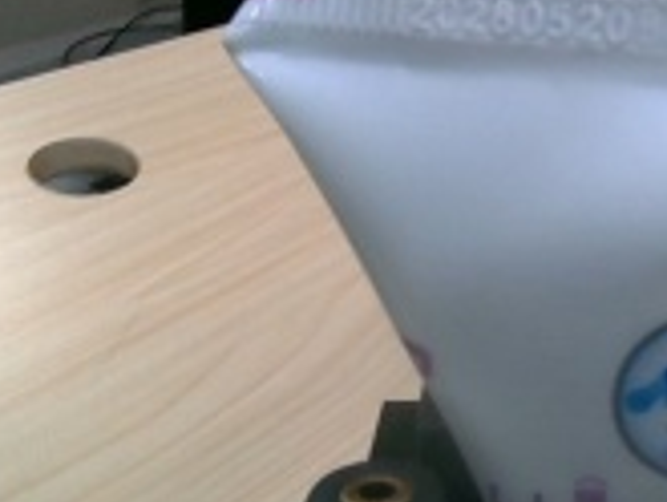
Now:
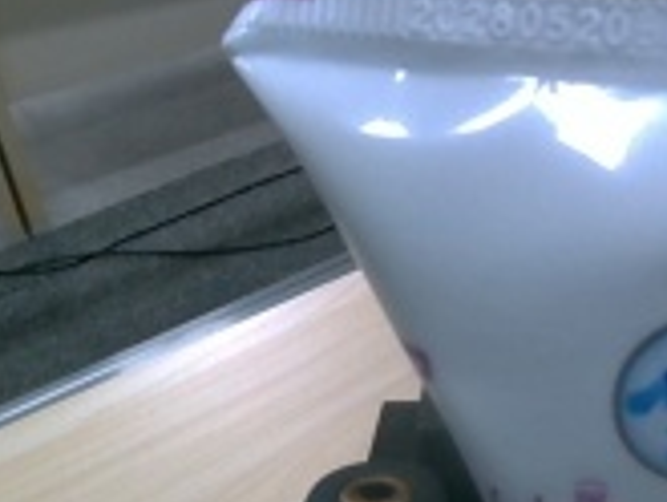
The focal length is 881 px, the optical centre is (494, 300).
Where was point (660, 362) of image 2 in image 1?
moved
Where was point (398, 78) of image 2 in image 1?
moved
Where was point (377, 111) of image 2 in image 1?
moved
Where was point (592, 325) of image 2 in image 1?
moved
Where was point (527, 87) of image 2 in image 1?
moved
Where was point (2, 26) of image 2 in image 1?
out of view
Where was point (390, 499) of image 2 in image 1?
on the gripper
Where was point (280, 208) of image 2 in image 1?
out of view
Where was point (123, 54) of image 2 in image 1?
out of view
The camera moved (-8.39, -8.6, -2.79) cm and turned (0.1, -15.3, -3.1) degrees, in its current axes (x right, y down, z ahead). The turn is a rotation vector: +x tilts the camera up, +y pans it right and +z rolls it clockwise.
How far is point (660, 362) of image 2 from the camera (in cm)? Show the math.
Same point in image 1: it moved, so can't triangulate
Depth: about 6.1 cm
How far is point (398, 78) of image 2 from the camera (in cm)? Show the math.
Same point in image 1: it moved, so can't triangulate
Depth: about 5.8 cm
